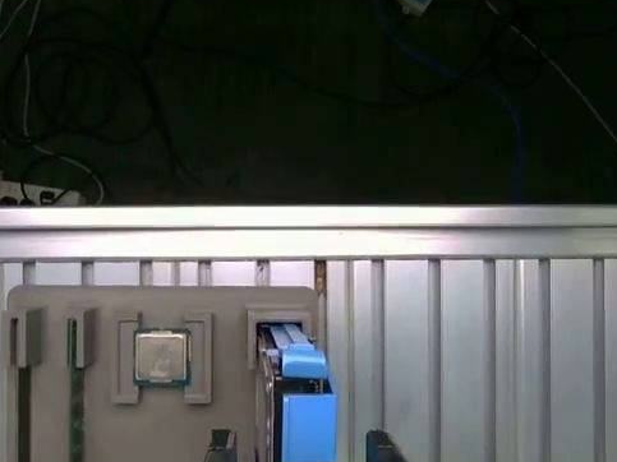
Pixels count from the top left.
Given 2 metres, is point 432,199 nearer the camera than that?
yes

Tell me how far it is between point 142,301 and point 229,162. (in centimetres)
roughly 88.3 centimetres

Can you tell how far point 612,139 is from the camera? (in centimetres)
roughly 128.7 centimetres

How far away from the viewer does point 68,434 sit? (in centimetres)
roughly 29.2 centimetres

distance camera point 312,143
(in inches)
roughly 47.4 inches

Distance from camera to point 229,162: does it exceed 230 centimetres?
no

